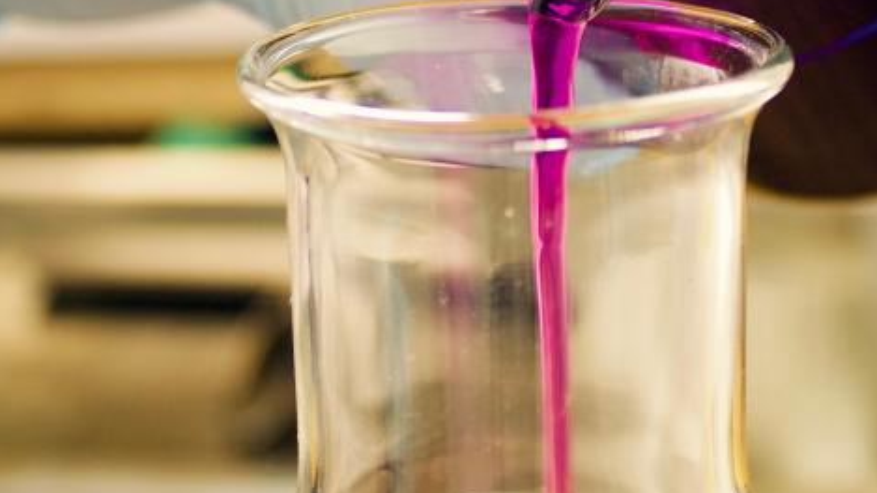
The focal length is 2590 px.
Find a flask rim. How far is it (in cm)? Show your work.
Position in the image: (528, 124)
Edge pixels: (244, 84), (791, 71)
Apparent size = sqrt((791 - 244)^2 + (84 - 71)^2) = 547 px
Real size: about 5.6 cm
Distance from the camera = focal length * real size / apparent size = 2590 * 5.6 / 547 = 26.5 cm
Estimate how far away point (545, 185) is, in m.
0.276
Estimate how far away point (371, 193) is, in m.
0.279
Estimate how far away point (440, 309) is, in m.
0.284
